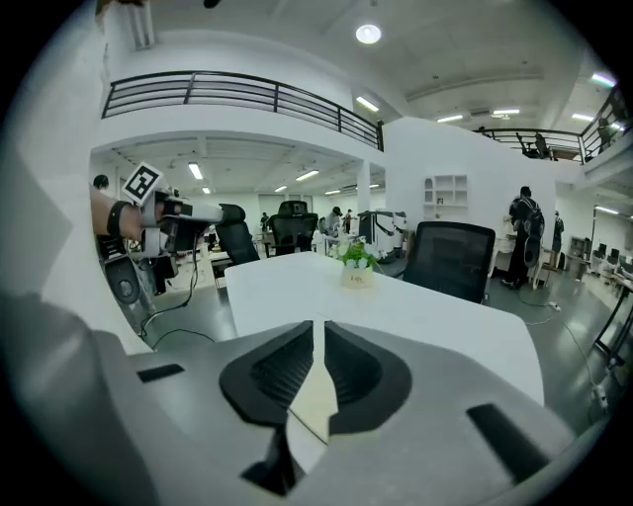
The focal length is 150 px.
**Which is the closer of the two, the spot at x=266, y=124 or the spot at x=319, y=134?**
the spot at x=266, y=124

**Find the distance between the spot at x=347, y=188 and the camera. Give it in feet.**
17.7 ft

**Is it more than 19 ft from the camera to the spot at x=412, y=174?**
no

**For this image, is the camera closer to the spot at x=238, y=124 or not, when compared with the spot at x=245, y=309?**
no

